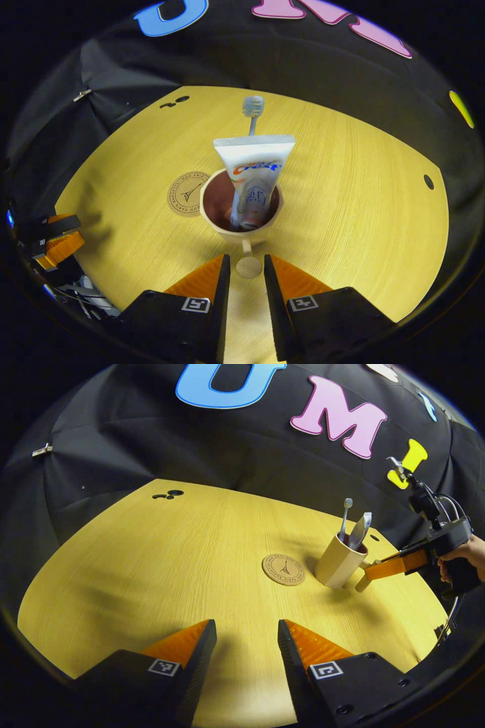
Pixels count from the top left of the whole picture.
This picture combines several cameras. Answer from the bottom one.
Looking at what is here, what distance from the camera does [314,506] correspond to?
2.226 ft

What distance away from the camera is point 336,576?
298 millimetres

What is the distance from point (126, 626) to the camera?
165 mm

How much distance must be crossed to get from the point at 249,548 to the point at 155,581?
0.202 meters

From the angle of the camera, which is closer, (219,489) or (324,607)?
(324,607)

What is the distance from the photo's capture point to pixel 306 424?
16.48 inches

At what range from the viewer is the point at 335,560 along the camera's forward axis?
29.1cm

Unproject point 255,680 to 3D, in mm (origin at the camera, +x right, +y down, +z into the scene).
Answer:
(13, 175, 146)

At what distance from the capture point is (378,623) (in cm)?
24.3

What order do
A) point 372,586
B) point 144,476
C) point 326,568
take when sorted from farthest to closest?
point 144,476, point 372,586, point 326,568

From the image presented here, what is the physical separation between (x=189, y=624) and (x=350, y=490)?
29.59 inches

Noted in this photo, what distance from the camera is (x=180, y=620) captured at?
0.651 ft

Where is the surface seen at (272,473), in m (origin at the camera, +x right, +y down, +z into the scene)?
(0.107, -0.296, 0.586)

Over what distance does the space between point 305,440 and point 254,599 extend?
1.870 ft

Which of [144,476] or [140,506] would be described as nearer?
[140,506]

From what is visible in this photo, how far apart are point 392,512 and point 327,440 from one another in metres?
0.545

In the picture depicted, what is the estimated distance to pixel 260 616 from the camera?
0.232 m
